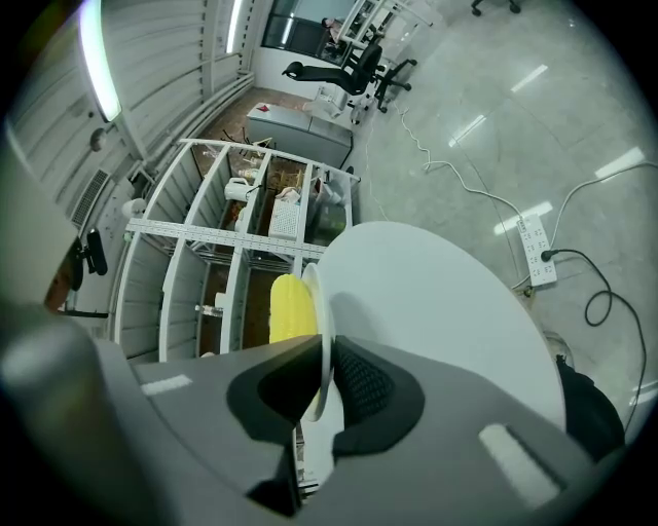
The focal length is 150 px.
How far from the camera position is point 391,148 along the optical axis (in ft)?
3.63

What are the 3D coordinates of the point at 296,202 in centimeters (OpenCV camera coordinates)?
(-28.5, -48.7, 124.3)

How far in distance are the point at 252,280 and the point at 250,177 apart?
1.00 meters

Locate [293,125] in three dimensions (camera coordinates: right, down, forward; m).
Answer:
(-0.472, -1.719, 1.583)

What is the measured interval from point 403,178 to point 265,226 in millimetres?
1434

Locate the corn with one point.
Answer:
(290,305)

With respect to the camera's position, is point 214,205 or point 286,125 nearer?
point 214,205

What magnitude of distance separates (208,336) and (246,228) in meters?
1.13

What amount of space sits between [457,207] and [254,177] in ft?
4.97

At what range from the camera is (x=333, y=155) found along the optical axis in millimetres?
1980

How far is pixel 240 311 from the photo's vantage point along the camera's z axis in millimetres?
1275

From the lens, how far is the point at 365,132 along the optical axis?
5.155 feet

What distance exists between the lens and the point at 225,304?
0.82 m

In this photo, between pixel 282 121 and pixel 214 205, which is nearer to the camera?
pixel 214 205

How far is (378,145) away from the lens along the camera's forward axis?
1.29 metres

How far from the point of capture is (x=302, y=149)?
1879 millimetres

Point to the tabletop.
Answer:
(441, 307)

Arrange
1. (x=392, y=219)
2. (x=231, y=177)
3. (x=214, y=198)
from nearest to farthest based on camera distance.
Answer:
1. (x=392, y=219)
2. (x=214, y=198)
3. (x=231, y=177)

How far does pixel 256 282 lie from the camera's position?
1493 millimetres
